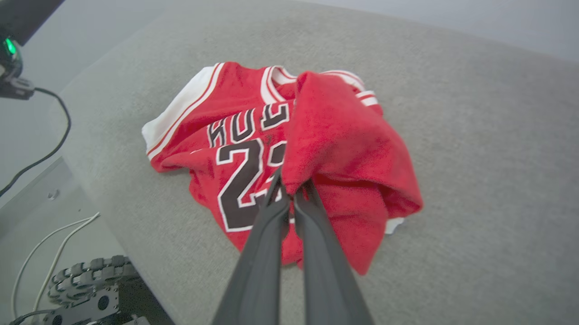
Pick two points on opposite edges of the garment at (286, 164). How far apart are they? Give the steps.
True size ≈ 18.7 cm
Edge pixels: (223, 231), (363, 85)
Size in the image = sqrt((363 - 223)^2 + (231 - 85)^2) = 202 px
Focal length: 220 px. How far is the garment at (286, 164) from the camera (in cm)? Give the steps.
Distance = focal length * true size / size in the image = 220 * 18.7 / 202 = 20.4 cm
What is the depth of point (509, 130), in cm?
20.1
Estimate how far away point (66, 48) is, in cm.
63.7
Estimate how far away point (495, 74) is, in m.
0.25
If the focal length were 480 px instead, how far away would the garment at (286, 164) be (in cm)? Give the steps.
Distance = focal length * true size / size in the image = 480 * 18.7 / 202 = 44.4 cm
